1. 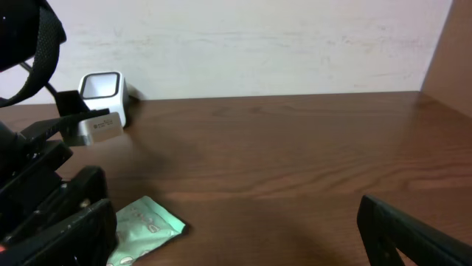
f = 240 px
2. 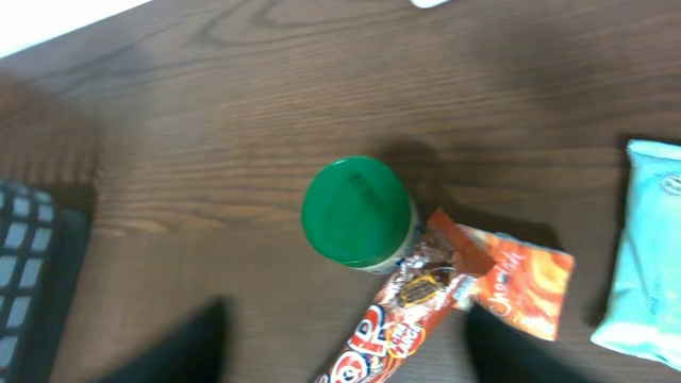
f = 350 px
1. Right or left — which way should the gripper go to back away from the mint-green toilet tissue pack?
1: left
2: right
1
